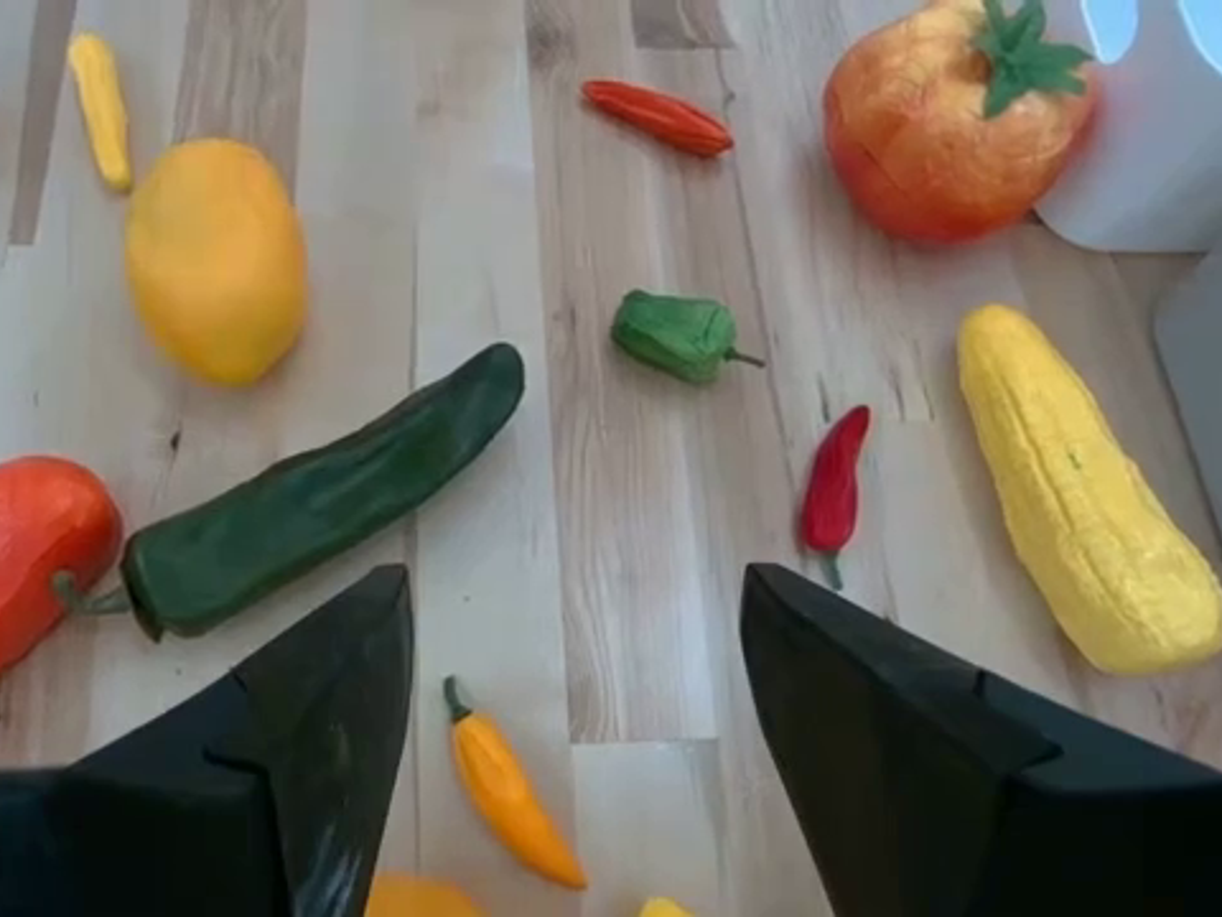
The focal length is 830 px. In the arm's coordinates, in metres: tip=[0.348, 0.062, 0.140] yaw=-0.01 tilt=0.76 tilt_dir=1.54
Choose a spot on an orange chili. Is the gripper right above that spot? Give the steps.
Orange chili: pixel (510, 788)
Going straight down, the gripper lands at: (529, 719)
Gap right in the picture ≈ -0.006 m
Gap up in the picture ≈ -0.019 m
Picture right, in the arm's axes = (cos(yaw), sin(yaw)) = (cos(-0.01), sin(-0.01)) = (1.000, -0.010)
Picture up, in the arm's axes = (-sin(yaw), cos(yaw)) = (0.010, 1.000)
Move = gap right × picture right + gap up × picture up = -0.006 × (1.000, -0.010) + (-0.019) × (0.010, 1.000) = (-0.006, -0.019) m
Target = tip + move = (0.348, 0.062) + (-0.006, -0.019) = (0.342, 0.043) m
Length of the move = √((-0.006)² + (-0.019)²) = 0.01992 m
Lined up (within 0.02 m)? 0.01992 < 0.02, so yes
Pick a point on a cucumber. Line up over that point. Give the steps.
Cucumber: pixel (319, 492)
Going straight down, the gripper lands at: (529, 719)
Gap right in the picture ≈ -0.059 m
Gap up in the picture ≈ 0.056 m
Picture right, in the arm's axes = (cos(yaw), sin(yaw)) = (cos(-0.01), sin(-0.01)) = (1.000, -0.010)
Picture up, in the arm's axes = (-sin(yaw), cos(yaw)) = (0.010, 1.000)
Move = gap right × picture right + gap up × picture up = -0.059 × (1.000, -0.010) + 0.056 × (0.010, 1.000) = (-0.058, 0.057) m
Target = tip + move = (0.348, 0.062) + (-0.058, 0.057) = (0.290, 0.119) m
Length of the move = √((-0.058)² + 0.057²) = 0.081 m
Lined up before moving (within 0.02 m)? 0.081 ≥ 0.02, so no
